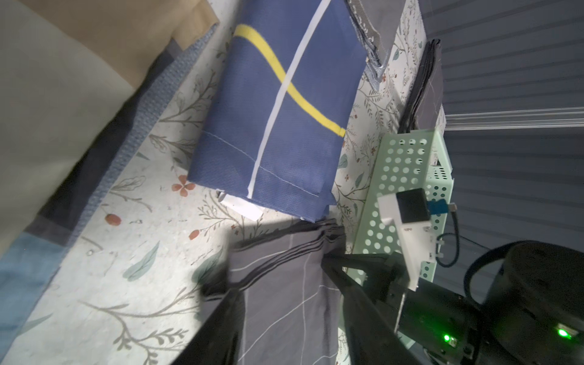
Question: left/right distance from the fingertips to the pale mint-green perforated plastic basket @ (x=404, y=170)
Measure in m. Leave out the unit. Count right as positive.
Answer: 0.174

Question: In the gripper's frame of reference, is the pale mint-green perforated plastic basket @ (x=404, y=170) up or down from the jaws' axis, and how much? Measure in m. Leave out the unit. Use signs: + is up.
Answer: -0.039

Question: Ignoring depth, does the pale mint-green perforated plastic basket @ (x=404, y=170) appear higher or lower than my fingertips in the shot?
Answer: higher

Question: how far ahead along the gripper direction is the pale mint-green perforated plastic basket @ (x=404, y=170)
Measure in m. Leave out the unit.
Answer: 0.224

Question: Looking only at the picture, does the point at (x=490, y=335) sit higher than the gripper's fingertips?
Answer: no

